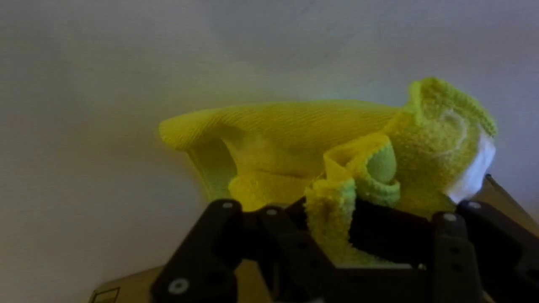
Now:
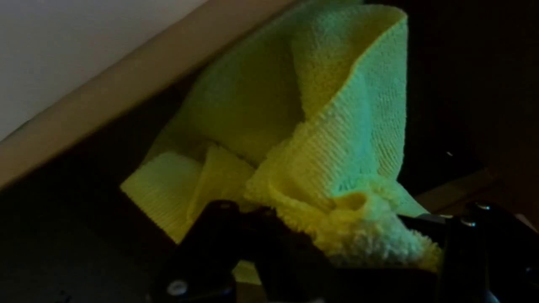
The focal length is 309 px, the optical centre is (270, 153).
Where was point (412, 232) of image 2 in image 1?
on the gripper
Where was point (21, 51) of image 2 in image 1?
[93, 245]
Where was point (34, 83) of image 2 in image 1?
[99, 264]
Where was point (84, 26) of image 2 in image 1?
[160, 234]
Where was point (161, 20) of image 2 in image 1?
hidden
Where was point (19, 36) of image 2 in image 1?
[94, 236]
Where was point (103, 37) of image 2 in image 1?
[176, 242]
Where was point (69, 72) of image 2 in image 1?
[135, 260]
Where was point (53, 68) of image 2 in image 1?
[121, 257]
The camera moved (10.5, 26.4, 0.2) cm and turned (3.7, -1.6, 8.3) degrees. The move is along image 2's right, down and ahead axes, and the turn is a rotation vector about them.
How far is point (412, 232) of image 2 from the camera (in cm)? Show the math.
In image 1: it moves with the camera, so can't triangulate
Depth by eye ≈ 10.5 cm
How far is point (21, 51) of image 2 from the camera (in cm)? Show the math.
In image 1: (93, 245)
Lens distortion: small
With the camera's turn undone = (93, 245) rotated by (-3.7, 1.6, -8.3) degrees = (117, 290)
Disparity in y = 290 - 51 = 239 px
Pixels from centre = 290 - 153 = 137 px
Depth = (focal length × move down - pixels from centre × move ahead) / disparity = (309 × 26.4 - 137 × 0.2) / 239 = (8157.6 - 27.4) / 239 = 8130.2 / 239 = 34.0 cm
